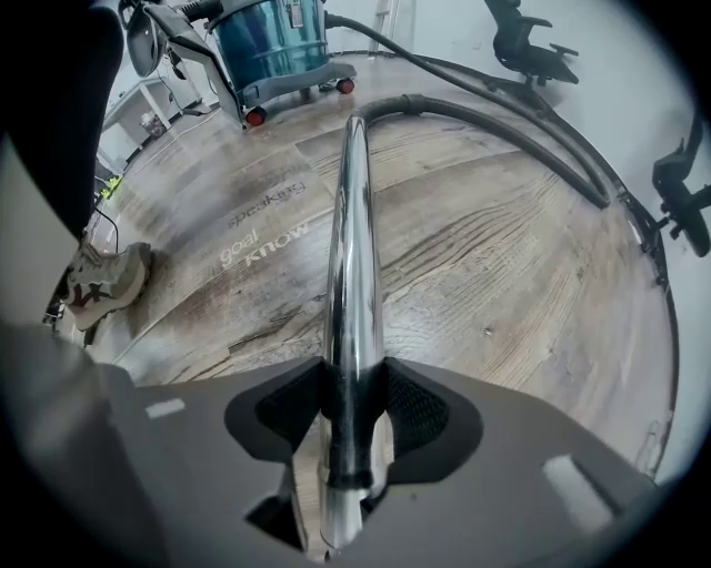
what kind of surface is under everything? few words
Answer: Wood-look plank floor
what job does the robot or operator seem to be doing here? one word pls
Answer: Vacuuming
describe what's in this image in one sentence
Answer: A gripper is around a shiny metal tube attached to a dark hose, with a teal canister on wheels, a person's shoe and parts of black office chairs also in view.
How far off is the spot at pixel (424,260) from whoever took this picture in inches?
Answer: About 6.7 inches.
